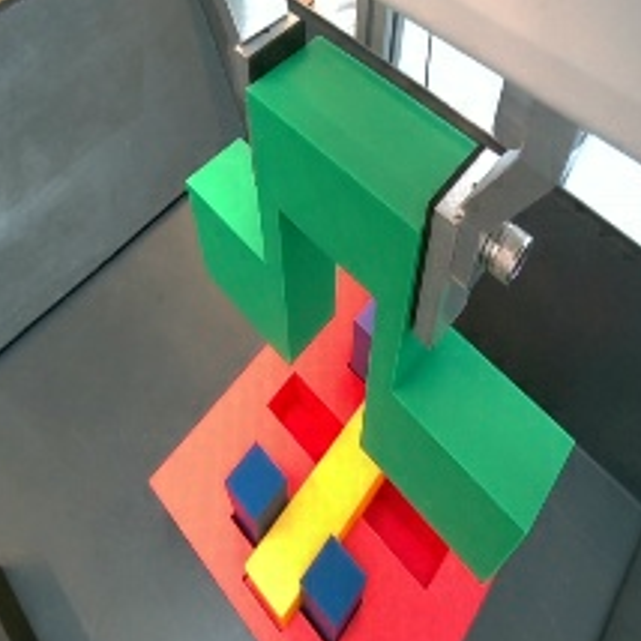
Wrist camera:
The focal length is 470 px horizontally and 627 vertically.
Depth to pixel (501,336), please. Tell me briefly.

44.9 centimetres.

Depth estimate for pixel (19,351), please. Tell me briefly.

I'd say 47.2 centimetres.

What's the depth of pixel (600,636) in this frame? Tell me briefly.

Depth: 36.7 centimetres.

Which sits in front relative to the camera, pixel (118,411) or pixel (561,597)? Tell me briefly.

I'd say pixel (561,597).

